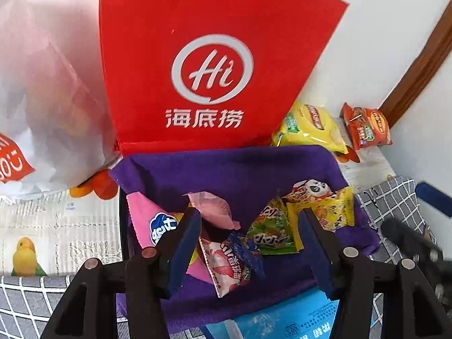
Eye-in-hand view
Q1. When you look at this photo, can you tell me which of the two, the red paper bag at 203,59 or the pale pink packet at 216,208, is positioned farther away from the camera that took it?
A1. pale pink packet

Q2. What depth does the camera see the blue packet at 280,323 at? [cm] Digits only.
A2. 14.5

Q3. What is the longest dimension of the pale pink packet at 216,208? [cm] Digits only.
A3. 6.7

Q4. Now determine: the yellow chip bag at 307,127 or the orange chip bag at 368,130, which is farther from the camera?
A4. orange chip bag

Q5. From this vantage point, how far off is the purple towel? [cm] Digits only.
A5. 30.1

